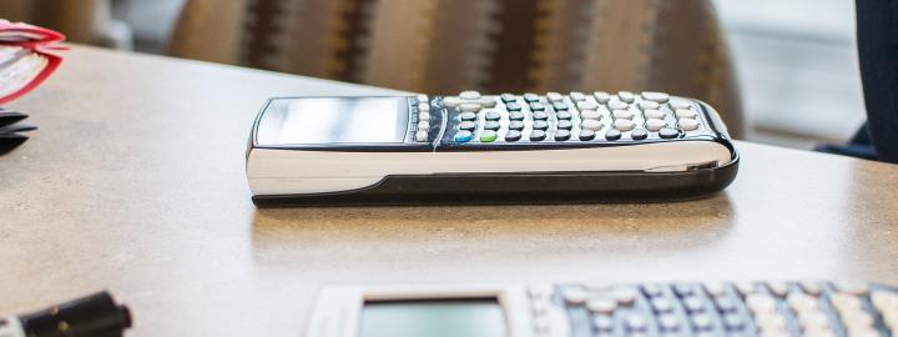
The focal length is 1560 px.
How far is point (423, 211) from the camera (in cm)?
60.4
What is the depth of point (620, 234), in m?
0.58
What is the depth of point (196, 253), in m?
0.57
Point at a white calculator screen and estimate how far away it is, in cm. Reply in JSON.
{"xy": [333, 121], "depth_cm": 62.9}
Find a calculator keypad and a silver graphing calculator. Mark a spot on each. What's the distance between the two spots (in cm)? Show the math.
Calculator keypad: at (571, 116), depth ≈ 62.6 cm
Silver graphing calculator: at (489, 147), depth ≈ 59.6 cm
Offset in the image plane ≈ 3.6 cm
Depth offset = 62.6 − 59.6 = 3.0 cm
Distance = √(offset in the image plane² + depth offset²) = √(3.6² + 3.0²) = 4.7 cm
